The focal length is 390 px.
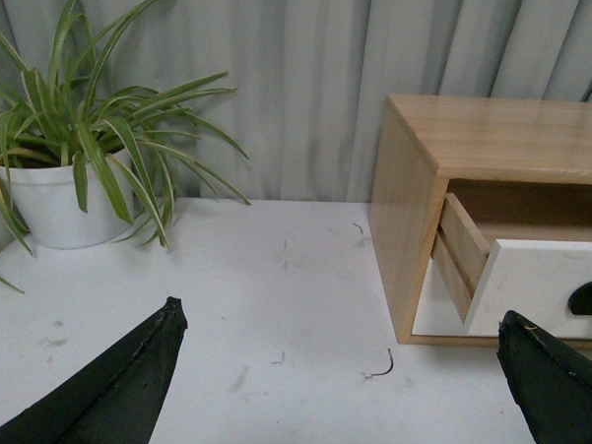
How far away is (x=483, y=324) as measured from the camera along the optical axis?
274mm

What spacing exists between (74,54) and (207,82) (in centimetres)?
19.4

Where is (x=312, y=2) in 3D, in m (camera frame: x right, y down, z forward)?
(0.023, -0.296, 0.529)

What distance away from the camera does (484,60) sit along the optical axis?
1.853 ft

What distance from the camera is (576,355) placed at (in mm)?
80

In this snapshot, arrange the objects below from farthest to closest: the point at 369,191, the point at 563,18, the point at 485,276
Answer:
the point at 369,191
the point at 563,18
the point at 485,276

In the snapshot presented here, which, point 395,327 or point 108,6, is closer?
point 395,327

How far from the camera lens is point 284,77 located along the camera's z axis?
1.926 feet

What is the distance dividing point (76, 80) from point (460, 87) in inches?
22.31

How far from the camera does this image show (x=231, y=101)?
2.015 feet

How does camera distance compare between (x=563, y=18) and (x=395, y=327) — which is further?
(x=563, y=18)

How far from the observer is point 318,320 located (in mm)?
457

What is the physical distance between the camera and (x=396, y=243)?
451 millimetres

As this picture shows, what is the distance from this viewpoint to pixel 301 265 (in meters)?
0.550

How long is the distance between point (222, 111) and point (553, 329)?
523 millimetres

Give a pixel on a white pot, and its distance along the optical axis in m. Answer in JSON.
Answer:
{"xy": [52, 204], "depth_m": 0.508}

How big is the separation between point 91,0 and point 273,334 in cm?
51.0

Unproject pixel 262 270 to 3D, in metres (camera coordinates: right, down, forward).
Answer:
(-0.046, 0.066, 0.537)
